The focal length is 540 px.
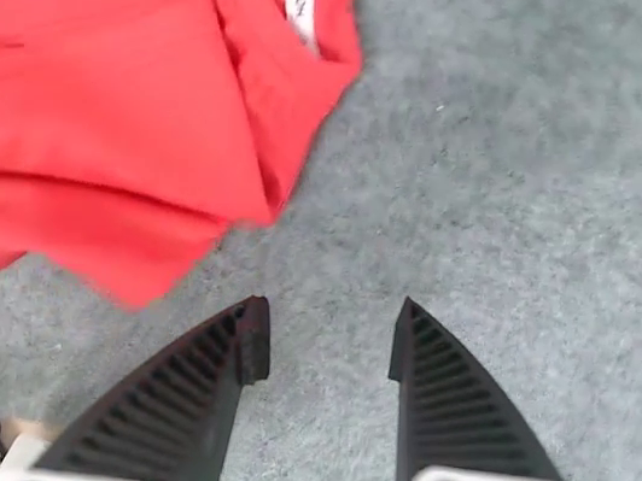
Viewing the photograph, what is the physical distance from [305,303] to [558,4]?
172 mm

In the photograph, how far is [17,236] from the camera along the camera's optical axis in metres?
0.193

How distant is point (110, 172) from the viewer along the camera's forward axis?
0.209 meters

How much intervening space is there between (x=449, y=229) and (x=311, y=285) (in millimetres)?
70

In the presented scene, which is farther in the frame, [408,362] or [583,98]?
[583,98]

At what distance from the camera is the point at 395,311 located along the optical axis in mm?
267

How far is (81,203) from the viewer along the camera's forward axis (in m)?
0.209

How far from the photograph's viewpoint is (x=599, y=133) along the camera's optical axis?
0.253 metres

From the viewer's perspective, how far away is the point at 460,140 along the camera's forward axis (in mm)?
245

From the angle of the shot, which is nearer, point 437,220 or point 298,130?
point 298,130

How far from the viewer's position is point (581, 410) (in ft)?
0.983

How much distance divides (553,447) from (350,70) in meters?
0.233

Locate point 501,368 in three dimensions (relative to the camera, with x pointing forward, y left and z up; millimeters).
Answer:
(285, -93, -66)

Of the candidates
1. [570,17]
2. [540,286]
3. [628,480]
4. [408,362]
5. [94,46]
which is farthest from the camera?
[628,480]

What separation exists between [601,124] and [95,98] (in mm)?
219

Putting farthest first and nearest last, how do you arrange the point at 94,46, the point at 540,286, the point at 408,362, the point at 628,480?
the point at 628,480
the point at 540,286
the point at 94,46
the point at 408,362

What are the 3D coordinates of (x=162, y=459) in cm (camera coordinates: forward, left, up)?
(8.3, 2.4, -3.3)

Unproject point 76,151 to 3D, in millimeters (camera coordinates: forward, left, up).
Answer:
(204, 93, 34)

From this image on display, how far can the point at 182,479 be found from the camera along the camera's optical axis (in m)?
0.080

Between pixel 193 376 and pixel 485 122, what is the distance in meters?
0.189

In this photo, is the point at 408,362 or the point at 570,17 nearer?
the point at 408,362

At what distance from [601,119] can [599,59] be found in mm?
27

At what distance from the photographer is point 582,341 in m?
0.287
